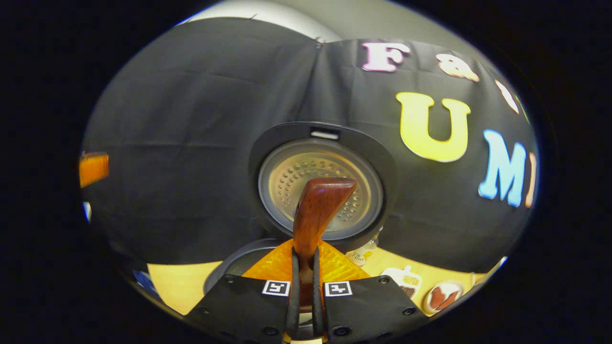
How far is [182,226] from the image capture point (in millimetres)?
514

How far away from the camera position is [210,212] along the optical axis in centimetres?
61.4

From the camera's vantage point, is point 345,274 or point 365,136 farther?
point 365,136

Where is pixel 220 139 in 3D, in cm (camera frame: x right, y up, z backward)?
(-39.0, 18.4, -59.7)

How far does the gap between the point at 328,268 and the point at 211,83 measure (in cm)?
81.3

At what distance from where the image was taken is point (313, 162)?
171mm

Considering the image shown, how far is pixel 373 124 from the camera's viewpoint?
0.620 metres

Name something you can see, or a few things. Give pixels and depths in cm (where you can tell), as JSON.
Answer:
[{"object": "white divided tray", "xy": [404, 279]}, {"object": "spoon handle", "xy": [315, 210], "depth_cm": 9.1}, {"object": "small round dish", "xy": [442, 296]}, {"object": "lid", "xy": [284, 181], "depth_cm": 20.0}, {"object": "small glass jar", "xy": [363, 253]}]

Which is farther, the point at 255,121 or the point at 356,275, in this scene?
the point at 255,121

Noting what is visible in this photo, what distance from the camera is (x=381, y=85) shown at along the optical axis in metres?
0.585

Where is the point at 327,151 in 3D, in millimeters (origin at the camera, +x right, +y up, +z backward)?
(21, 27, -154)

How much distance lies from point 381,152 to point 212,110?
2.311 ft

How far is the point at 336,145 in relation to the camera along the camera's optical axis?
145 mm

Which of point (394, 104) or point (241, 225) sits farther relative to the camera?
point (241, 225)

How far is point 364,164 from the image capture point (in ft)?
0.473

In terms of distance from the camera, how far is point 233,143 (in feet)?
2.111

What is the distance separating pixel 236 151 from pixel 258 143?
1.860 feet

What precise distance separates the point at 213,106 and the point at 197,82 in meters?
0.173
